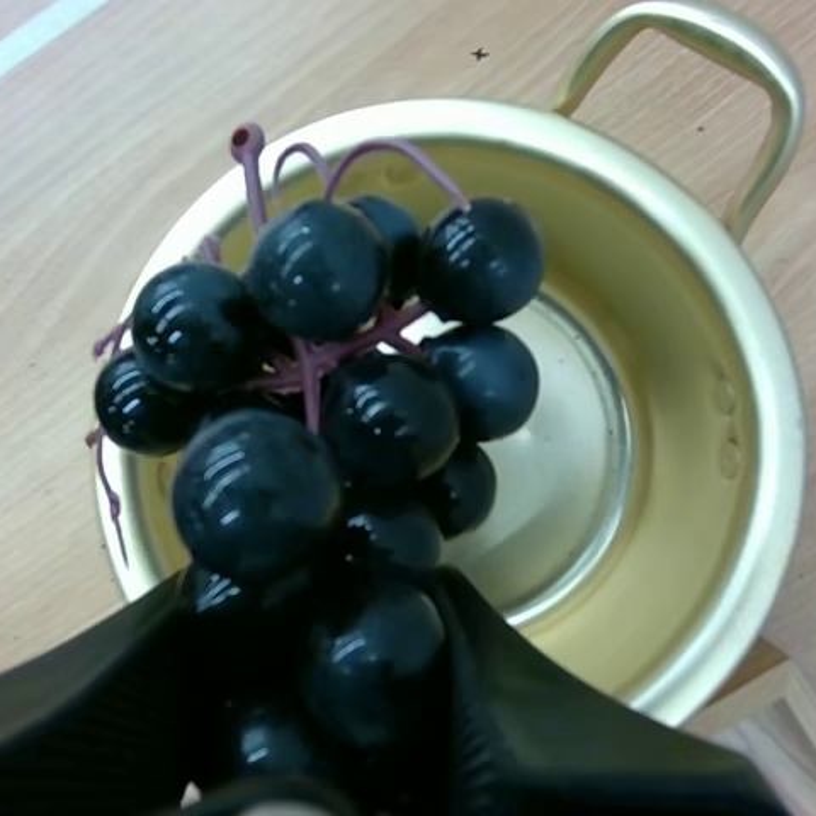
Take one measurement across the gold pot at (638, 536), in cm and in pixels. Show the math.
Actual size ≈ 12.5 cm
Opposite edges: (522, 108), (765, 615)
Size in pixels = √((765 - 522)² + (615 - 108)²) = 562 px
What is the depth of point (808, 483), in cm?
21.1
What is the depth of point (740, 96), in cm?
22.1
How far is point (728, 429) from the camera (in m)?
0.16
